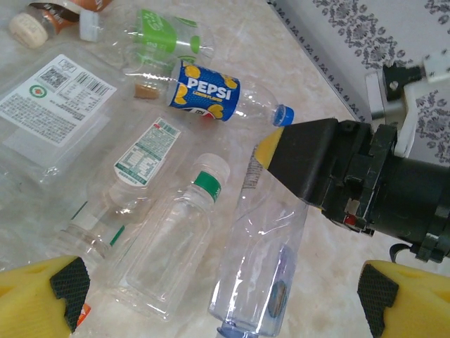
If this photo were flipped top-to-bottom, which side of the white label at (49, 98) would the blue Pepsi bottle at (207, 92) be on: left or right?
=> right
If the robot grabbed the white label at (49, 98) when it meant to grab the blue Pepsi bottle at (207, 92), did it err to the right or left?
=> left
